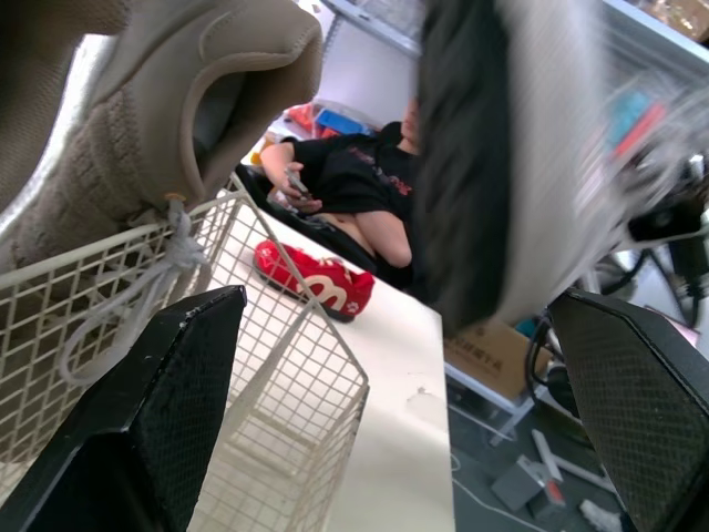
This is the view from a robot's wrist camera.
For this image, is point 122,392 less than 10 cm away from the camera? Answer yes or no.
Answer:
yes
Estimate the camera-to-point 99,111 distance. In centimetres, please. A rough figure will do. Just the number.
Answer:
16
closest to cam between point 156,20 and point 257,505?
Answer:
point 156,20
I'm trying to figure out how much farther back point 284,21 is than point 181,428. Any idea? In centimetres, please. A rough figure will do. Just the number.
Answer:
10
